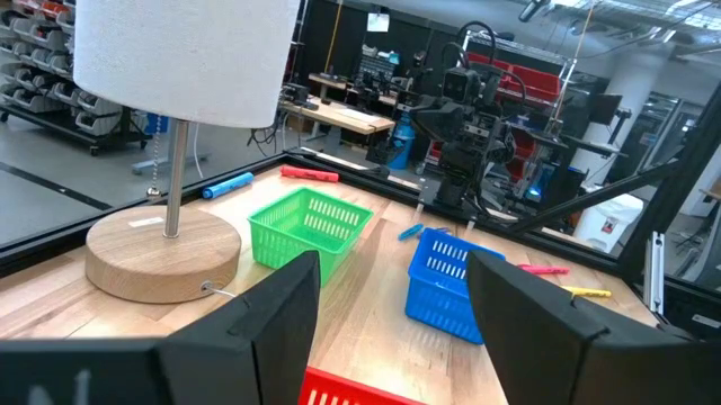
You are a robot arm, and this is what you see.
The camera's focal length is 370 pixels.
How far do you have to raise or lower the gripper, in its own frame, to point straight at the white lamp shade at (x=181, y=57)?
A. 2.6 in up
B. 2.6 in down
A
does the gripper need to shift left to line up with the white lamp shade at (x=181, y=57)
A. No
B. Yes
B
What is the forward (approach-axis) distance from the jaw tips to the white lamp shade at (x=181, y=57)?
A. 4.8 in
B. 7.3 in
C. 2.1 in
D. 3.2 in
B
